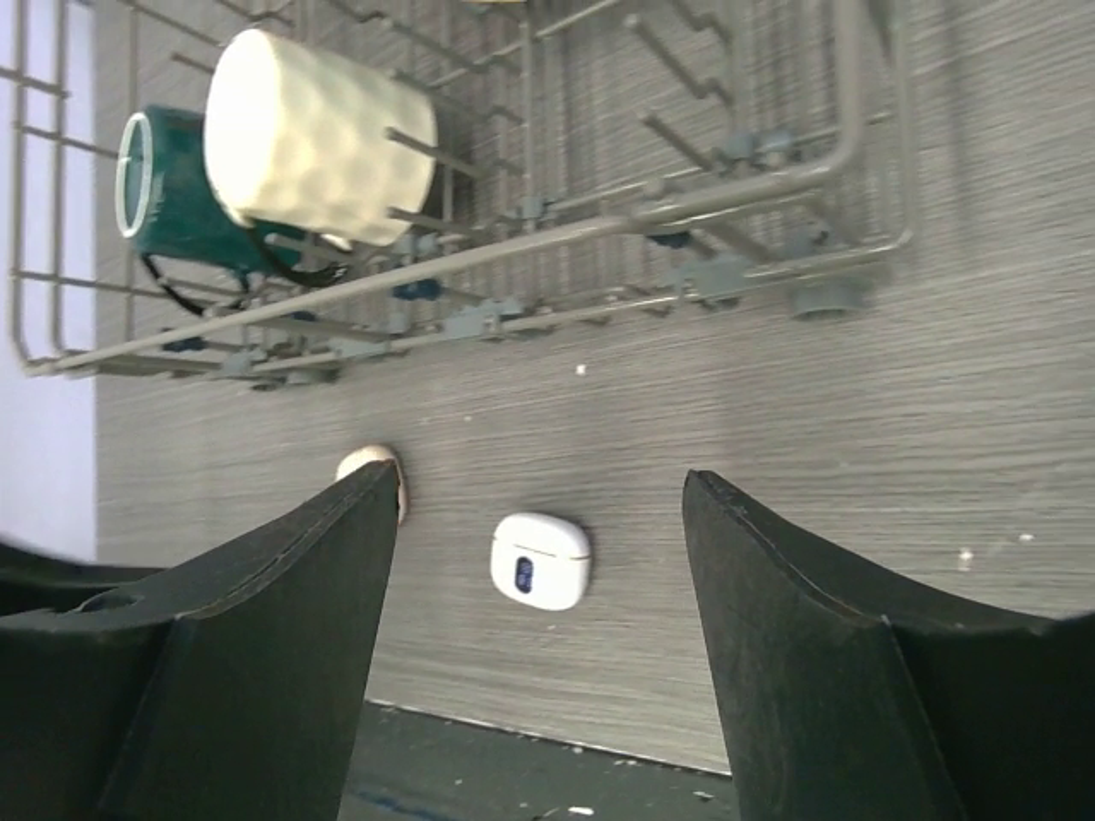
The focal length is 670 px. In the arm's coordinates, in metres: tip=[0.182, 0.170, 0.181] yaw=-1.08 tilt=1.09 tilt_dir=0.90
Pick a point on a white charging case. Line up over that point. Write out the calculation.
White charging case: pixel (541, 563)
Going straight down, the gripper lands at: (779, 478)
Offset right in the image ≈ -0.107 m
Offset up in the image ≈ -0.044 m
Image right, in the arm's axes = (cos(yaw), sin(yaw)) = (cos(-1.08), sin(-1.08)) = (0.471, -0.882)
Image up, in the arm's axes = (-sin(yaw), cos(yaw)) = (0.882, 0.471)
Move = offset right × image right + offset up × image up = -0.107 × (0.471, -0.882) + (-0.044) × (0.882, 0.471) = (-0.089, 0.074) m
Goal = tip + move = (0.182, 0.170) + (-0.089, 0.074) = (0.093, 0.244) m
Distance to move = √((-0.089)² + 0.074²) = 0.116 m
Lined up to begin with (within 0.02 m)? 0.116 ≥ 0.02, so no
